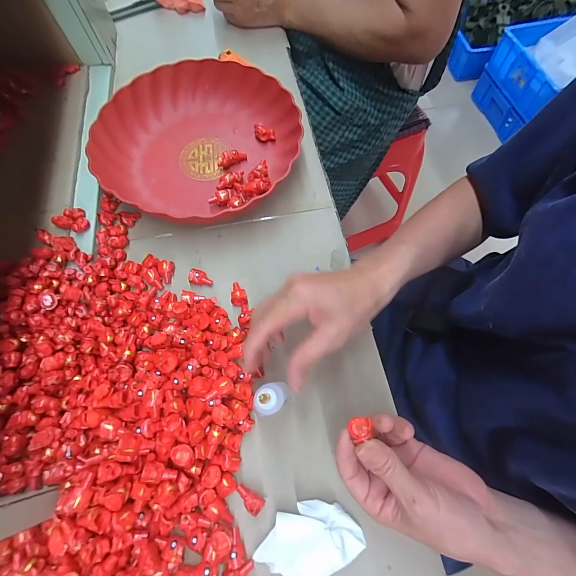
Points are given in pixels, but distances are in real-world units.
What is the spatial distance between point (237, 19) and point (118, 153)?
31.6cm

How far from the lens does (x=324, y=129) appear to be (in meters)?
0.59

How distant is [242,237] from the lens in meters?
0.37

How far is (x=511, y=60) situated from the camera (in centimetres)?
116.7

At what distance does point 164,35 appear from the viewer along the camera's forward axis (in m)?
0.55

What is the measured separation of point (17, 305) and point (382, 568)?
39.3 cm

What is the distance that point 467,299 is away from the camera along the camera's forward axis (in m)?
0.31

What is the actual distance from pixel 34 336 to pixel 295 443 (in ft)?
0.87

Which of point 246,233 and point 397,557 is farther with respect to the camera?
point 246,233

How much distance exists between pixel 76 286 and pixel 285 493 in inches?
11.19

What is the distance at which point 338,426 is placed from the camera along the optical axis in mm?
293

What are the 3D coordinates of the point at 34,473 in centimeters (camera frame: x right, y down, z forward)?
(-20.9, 15.2, 25.4)

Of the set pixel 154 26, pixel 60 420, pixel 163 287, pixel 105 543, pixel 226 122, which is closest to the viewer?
pixel 105 543

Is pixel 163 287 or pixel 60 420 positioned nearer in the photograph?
pixel 60 420

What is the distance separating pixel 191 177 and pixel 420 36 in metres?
0.38

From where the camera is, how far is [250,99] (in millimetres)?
417

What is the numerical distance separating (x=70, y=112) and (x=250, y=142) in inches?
9.85

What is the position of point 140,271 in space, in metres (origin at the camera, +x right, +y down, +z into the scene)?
(-0.164, -0.019, 0.345)

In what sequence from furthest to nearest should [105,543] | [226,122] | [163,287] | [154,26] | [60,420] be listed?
[154,26] > [226,122] > [163,287] > [60,420] > [105,543]

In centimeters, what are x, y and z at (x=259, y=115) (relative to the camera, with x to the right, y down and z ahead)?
(-3.8, -23.2, 41.7)

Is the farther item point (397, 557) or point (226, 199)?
point (226, 199)

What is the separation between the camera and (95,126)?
0.37 m

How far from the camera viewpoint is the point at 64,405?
10.70 inches
